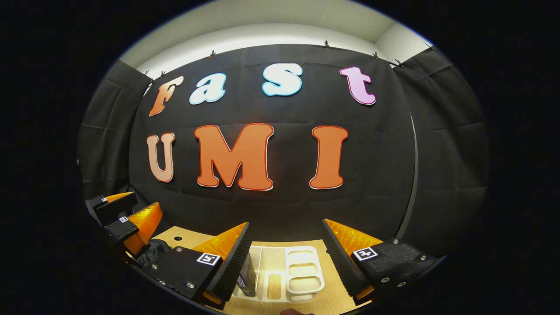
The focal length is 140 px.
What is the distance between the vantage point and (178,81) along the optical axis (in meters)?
0.58

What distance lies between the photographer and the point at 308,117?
22.96 inches

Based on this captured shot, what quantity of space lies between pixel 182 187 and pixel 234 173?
0.33 meters

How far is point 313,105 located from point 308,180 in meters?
0.39

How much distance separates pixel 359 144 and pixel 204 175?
742mm

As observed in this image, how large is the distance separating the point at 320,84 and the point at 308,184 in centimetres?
56.0

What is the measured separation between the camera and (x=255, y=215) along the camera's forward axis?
0.63m

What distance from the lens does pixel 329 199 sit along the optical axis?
2.040 feet

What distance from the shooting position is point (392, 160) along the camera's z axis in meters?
0.62

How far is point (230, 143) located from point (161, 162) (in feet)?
1.51

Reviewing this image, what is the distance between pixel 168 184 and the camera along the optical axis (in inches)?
23.41

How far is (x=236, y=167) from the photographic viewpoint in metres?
0.57

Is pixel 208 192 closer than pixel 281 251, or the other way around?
pixel 281 251

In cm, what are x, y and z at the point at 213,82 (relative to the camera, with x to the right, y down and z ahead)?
(-38.2, -50.8, 61.6)

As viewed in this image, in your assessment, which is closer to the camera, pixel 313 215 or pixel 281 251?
pixel 281 251

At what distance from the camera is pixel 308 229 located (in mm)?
653

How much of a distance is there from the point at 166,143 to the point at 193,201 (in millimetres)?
380

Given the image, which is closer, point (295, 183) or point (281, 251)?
point (281, 251)

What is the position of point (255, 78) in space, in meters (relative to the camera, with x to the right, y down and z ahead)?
(-0.132, -0.482, 0.610)

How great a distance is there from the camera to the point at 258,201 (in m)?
0.61

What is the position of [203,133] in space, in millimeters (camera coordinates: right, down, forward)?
(-348, -140, 557)
